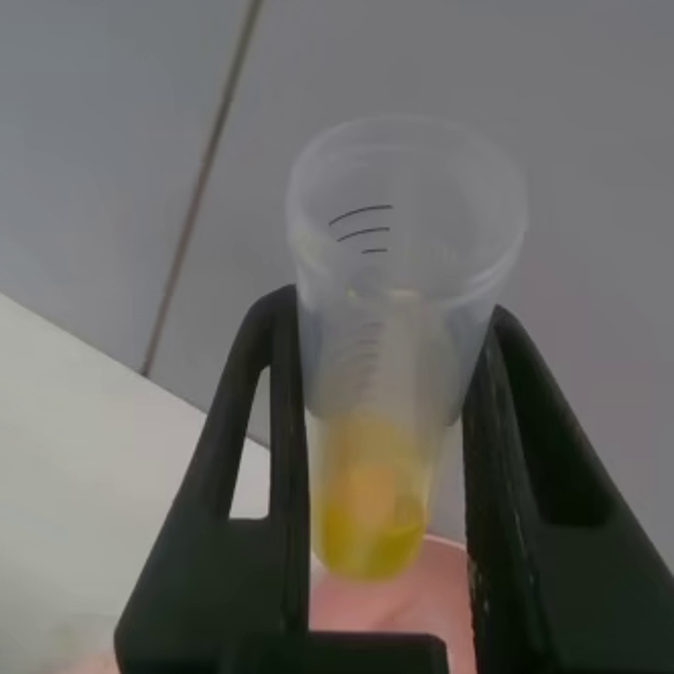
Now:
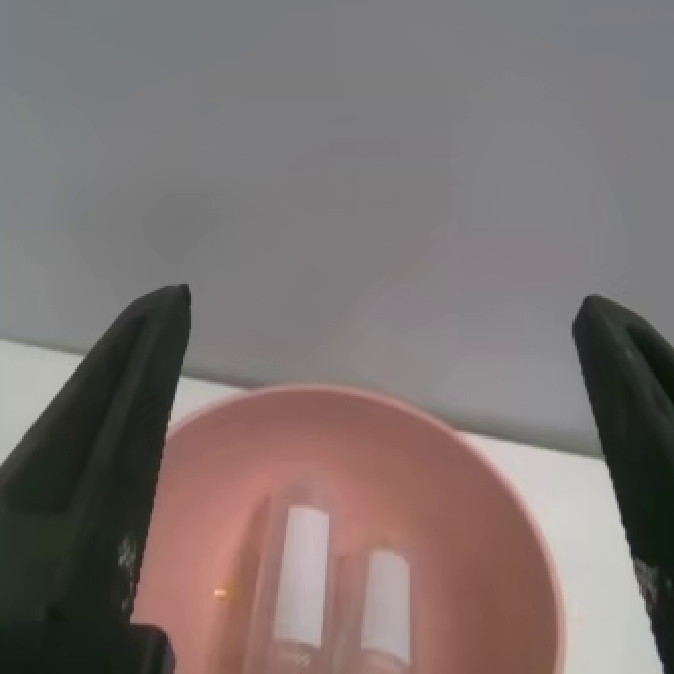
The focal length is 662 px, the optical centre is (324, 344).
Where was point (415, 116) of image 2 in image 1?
[595, 371]
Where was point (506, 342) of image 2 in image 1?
hidden
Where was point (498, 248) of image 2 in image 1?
[620, 479]
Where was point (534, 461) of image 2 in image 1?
hidden
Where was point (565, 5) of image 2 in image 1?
out of view
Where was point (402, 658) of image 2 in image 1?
out of view
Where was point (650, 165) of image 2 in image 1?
out of view
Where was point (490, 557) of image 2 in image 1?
out of view
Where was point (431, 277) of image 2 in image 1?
hidden
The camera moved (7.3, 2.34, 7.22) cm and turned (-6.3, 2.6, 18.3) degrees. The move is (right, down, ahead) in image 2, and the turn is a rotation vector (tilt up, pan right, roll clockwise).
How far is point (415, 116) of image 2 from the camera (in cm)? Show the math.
Match in image 1: (595, 371)
Lens distortion: small
Corrected for the turn = (595, 371) rotated by (6.3, -2.6, -18.3) degrees = (546, 218)
Disparity in x = 546 - 415 = 131 px
Pixels from centre = 546 - 324 = 222 px
Depth = (focal length * move right - pixels from centre * move ahead) / disparity = (662 * 7.3 - 222 * 7.22) / 131 = (4832.6 - 1602.84) / 131 = 3229.76 / 131 = 24.7 cm
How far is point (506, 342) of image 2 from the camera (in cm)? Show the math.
Match in image 1: hidden, so can't triangulate
Estimated depth: about 31.3 cm
